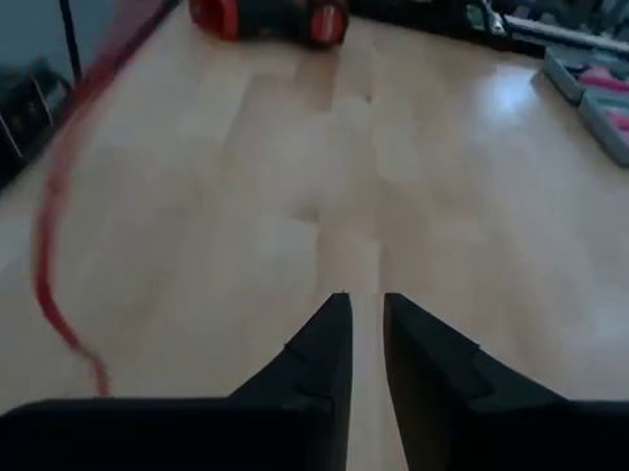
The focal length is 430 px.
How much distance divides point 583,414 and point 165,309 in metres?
0.229

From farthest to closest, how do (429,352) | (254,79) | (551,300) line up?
(254,79), (551,300), (429,352)

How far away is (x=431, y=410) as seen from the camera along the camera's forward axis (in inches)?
2.71

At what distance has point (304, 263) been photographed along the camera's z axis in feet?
0.904

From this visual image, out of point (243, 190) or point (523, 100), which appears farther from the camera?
point (523, 100)

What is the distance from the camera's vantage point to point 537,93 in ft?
1.752

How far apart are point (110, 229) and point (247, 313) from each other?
4.12 inches

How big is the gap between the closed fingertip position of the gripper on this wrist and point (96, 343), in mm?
168

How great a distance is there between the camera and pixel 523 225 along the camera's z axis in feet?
1.125

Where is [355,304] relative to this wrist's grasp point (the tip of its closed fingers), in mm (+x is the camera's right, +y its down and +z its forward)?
(12, 23, 152)

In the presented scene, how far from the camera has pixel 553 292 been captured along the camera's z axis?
0.296 m

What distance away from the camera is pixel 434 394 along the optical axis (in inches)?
2.67

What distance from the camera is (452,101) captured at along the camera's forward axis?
0.475 metres

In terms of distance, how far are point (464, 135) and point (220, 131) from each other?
9.47 inches

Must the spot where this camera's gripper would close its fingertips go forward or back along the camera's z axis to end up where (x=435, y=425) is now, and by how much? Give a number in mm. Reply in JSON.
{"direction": "back", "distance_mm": 41}

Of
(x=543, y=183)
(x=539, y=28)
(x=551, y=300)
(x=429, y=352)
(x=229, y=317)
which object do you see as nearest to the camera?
(x=429, y=352)

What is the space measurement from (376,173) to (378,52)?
24.7cm

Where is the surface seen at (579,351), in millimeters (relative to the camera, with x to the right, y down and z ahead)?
(169, 74, 264)

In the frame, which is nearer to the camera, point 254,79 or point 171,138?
point 171,138

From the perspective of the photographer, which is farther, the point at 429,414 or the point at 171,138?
the point at 171,138

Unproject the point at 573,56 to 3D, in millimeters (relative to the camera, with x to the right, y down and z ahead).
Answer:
(366, -253, 586)

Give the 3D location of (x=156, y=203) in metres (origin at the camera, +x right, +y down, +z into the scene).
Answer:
(-0.107, -0.022, 0.291)

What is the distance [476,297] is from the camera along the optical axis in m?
0.281

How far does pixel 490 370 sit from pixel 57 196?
29.5cm

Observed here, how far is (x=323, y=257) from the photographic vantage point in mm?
283

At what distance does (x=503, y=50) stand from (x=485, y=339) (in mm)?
522

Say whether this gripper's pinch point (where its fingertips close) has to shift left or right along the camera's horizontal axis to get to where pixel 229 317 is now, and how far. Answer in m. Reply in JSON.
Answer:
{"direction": "left", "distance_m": 0.061}
